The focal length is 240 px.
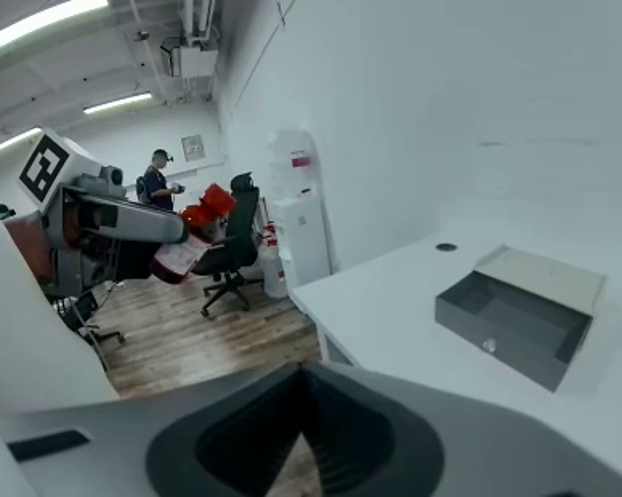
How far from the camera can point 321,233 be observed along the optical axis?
59.02 inches

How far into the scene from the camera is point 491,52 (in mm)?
426

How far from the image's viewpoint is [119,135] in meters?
3.221

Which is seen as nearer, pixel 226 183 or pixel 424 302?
pixel 424 302

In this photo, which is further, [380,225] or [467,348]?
[380,225]

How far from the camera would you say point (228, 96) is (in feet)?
9.321

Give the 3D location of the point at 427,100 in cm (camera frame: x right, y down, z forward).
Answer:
(36.8, -46.3, 65.4)

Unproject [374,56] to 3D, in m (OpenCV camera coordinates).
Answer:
(0.242, -0.715, 0.756)

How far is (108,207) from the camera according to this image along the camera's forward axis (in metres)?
0.170

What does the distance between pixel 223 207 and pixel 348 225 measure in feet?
3.610

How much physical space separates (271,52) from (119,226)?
6.116 feet

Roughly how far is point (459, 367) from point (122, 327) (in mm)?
2336

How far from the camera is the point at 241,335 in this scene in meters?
1.501

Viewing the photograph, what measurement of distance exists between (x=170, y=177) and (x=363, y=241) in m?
3.948

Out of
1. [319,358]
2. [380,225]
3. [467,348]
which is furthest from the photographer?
[319,358]

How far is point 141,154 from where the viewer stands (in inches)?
136.94

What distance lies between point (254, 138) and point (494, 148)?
2.268m

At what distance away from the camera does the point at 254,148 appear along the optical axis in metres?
2.437

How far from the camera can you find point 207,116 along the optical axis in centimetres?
381.1

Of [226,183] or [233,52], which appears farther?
[226,183]

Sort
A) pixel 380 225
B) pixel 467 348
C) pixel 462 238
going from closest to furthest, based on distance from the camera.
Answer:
pixel 467 348
pixel 462 238
pixel 380 225

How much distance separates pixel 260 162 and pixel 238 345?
69.20 inches

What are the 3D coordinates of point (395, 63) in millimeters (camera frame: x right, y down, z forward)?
(295, -636, 695)
